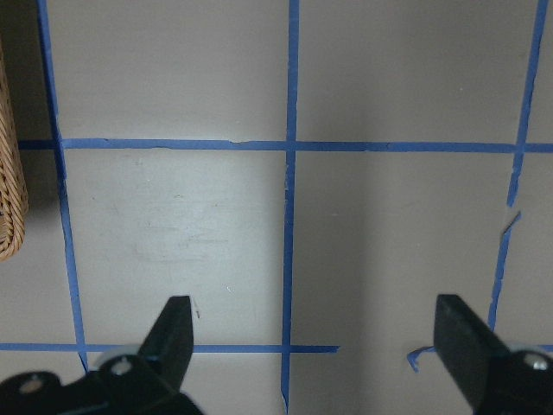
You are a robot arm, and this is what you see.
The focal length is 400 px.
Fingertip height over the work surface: 28 cm.
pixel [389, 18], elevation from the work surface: 0 cm.
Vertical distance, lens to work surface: 42 cm.
